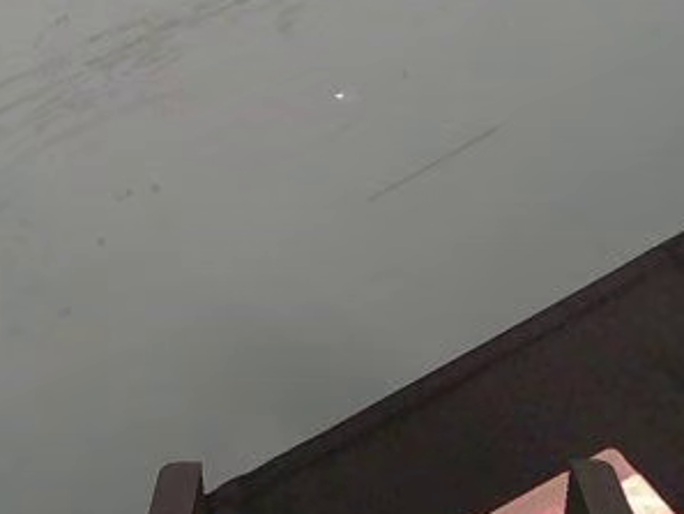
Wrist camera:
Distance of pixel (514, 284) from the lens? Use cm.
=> approximately 77.5 centimeters
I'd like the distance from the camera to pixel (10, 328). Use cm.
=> approximately 65.8 centimeters
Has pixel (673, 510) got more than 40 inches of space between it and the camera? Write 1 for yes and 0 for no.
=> 0
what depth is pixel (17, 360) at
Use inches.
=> approximately 26.3 inches
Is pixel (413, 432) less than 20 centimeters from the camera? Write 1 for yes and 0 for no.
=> 0
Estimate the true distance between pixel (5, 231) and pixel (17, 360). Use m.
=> approximately 0.097 meters
